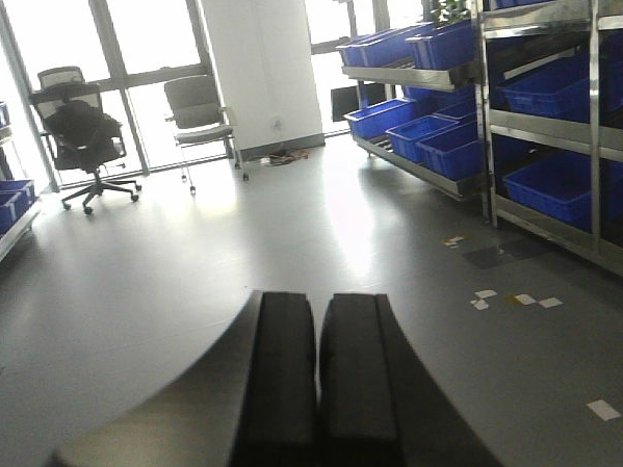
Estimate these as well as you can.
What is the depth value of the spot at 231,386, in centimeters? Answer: About 8.1cm from the camera.
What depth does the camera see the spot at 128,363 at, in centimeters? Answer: Around 189.5cm.
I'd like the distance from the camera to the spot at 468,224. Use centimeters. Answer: Somewhere near 259.5cm.
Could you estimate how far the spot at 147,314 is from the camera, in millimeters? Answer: About 2226mm from the camera.
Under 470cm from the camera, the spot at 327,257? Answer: yes
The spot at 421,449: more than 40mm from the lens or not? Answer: yes
